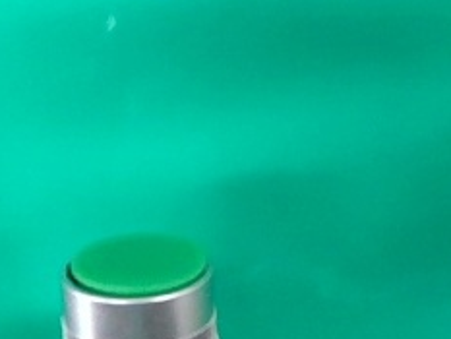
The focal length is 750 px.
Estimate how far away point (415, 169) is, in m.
0.21
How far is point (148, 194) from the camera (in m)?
0.21
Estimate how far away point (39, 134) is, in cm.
19.9
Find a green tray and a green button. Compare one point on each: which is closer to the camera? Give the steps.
Green tray: pixel (420, 20), depth: about 19.2 cm
Green button: pixel (128, 266), depth: about 13.7 cm
Compare the depths: 13.7 < 19.2
Answer: green button
